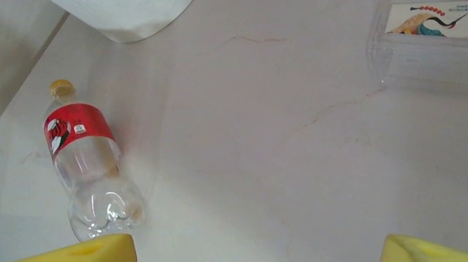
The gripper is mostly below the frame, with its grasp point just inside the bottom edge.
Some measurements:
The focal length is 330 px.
Prompt: How far to go forward till I'm level with the red-labelled bottle at pixel (87, 156)?
A: 8.8 inches B: 13.0 inches
Response: A

Prompt: Where does the red-labelled bottle at pixel (87, 156) sit, left or right, with respect to the gripper?
A: right B: left
Response: B

